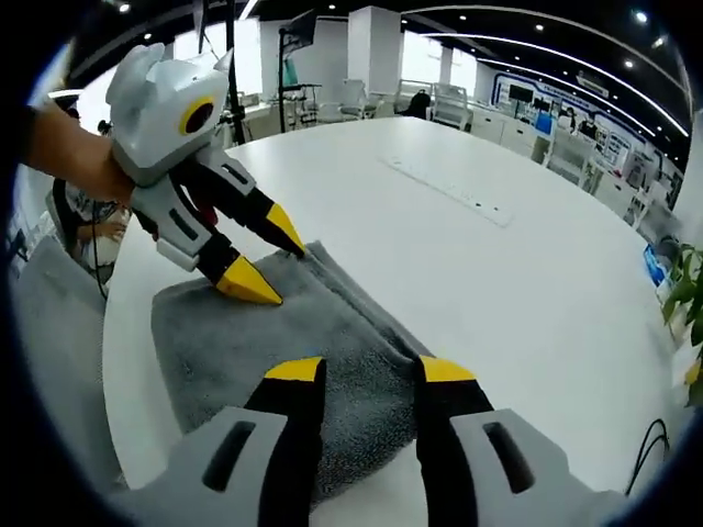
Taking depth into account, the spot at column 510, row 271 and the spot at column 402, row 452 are 228 mm apart.
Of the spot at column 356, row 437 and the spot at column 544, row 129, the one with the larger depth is the spot at column 544, row 129.
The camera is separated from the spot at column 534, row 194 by 417 mm.
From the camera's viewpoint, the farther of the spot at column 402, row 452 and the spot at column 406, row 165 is the spot at column 406, row 165.
